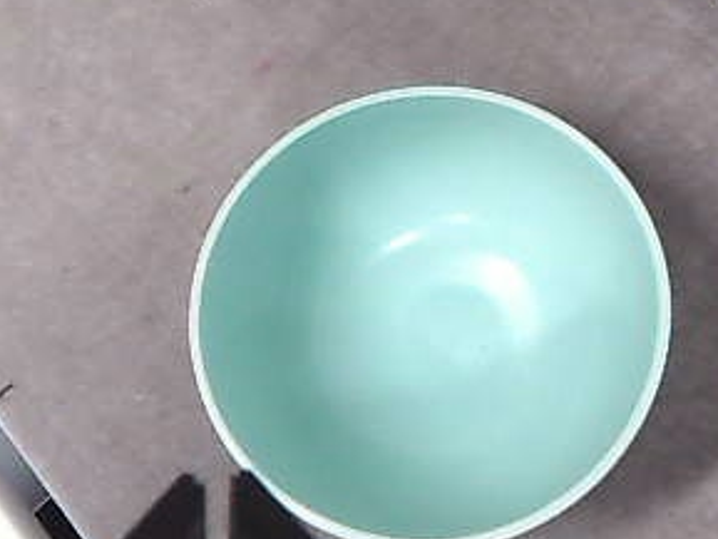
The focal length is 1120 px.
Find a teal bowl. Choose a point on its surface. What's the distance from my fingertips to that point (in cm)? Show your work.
Where the fingertips would meet: pixel (220, 512), depth ≈ 12.3 cm
Teal bowl: pixel (433, 314), depth ≈ 32.8 cm
Ahead = object depth − fingertip depth = 32.8 − 12.3 = 20.5 cm
Right of the fingertips ≈ 6.4 cm
Down from the fingertips ≈ -0.9 cm
Distance = √(ahead² + right² + down²) = √(20.5² + 6.4² + (-0.9)²) = 21.5 cm
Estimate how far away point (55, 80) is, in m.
0.40
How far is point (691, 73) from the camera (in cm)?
33.0
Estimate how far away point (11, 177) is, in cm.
39.4
